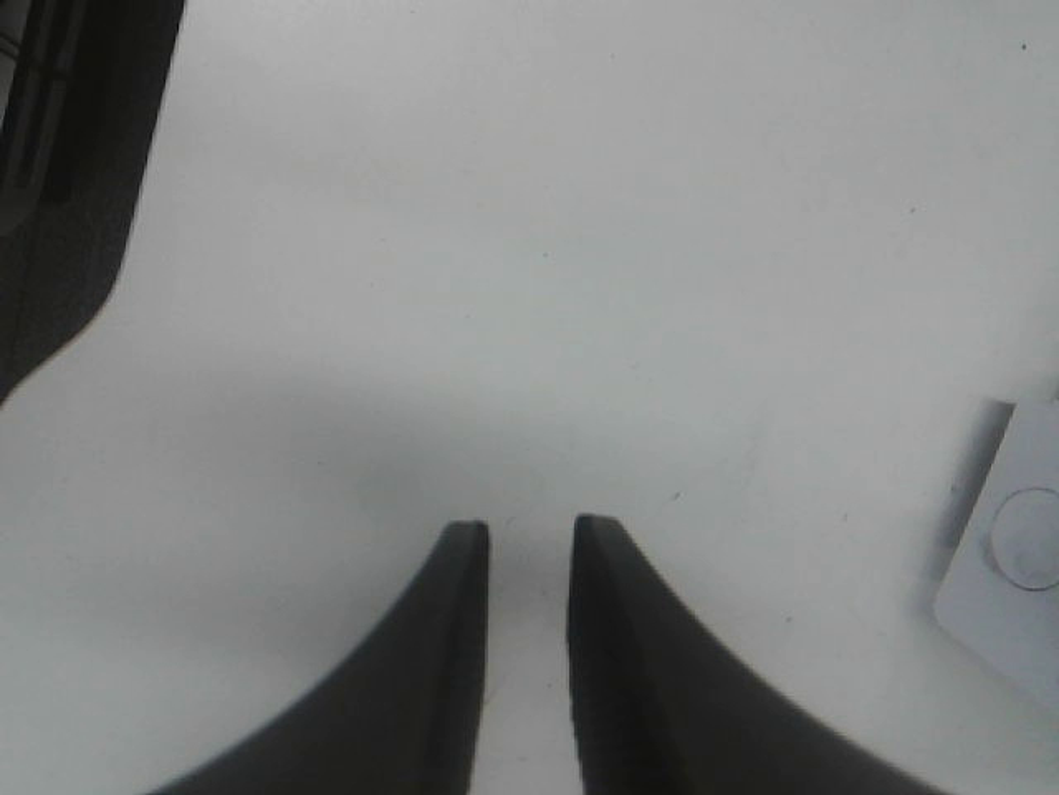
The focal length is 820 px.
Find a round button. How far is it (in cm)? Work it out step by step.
Pixel: (1023, 539)
Opposite edges: (1024, 491), (1024, 588)
Apparent size = 588 - 491 = 97 px
Physical size: about 3.5 cm
Depth = focal length * physical size / apparent size = 820 * 3.5 / 97 = 29.6 cm
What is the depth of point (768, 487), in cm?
31.5
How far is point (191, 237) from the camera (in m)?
0.249
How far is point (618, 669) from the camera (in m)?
0.086
